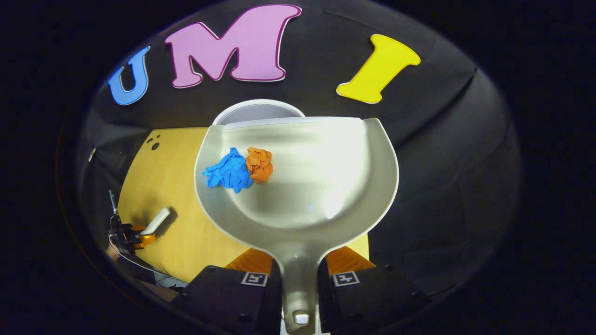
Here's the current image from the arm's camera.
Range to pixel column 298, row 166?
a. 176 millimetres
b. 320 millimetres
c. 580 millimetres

a

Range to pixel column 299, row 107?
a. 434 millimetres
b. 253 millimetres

a

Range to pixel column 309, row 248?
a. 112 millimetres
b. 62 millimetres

a

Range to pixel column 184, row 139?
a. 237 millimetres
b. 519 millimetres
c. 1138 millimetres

b

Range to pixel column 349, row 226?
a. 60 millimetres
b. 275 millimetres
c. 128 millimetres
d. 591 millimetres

c

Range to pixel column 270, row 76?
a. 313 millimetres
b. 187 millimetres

a

